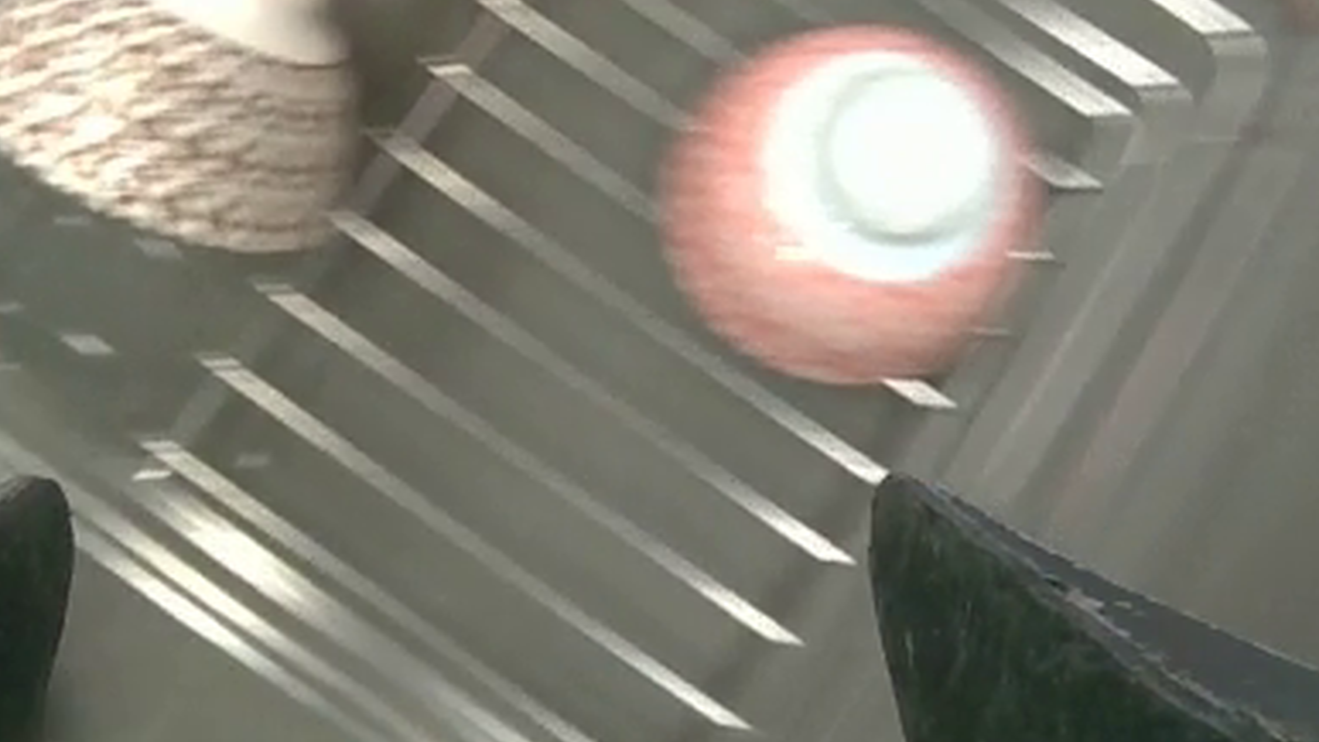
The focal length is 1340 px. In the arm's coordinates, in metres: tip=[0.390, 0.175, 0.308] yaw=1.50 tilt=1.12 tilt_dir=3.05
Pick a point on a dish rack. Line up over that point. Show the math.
Dish rack: pixel (445, 470)
Spot straight below the gripper: (427, 609)
Offset right in the picture ≈ 0.005 m
Offset up in the picture ≈ 0.044 m
Picture right, in the arm's axes = (cos(yaw), sin(yaw)) = (cos(1.50), sin(1.50)) = (0.071, 0.997)
Picture up, in the arm's axes = (-sin(yaw), cos(yaw)) = (-0.997, 0.071)
Move = offset right · picture right + offset up · picture up = 0.005 · (0.071, 0.997) + 0.044 · (-0.997, 0.071) = (-0.044, 0.008) m
Target = tip + move = (0.390, 0.175) + (-0.044, 0.008) = (0.346, 0.183) m
Distance to move = √((-0.044)² + 0.008²) = 0.045 m
Lined up before the move (within 0.02 m)? 0.045 ≥ 0.02, so no
